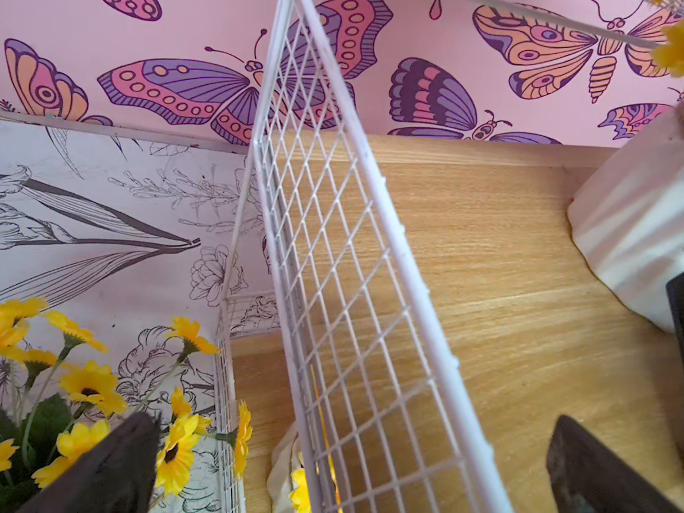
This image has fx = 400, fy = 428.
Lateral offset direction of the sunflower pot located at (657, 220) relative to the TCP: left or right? Right
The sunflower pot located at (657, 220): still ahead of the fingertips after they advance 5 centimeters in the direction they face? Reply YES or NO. YES
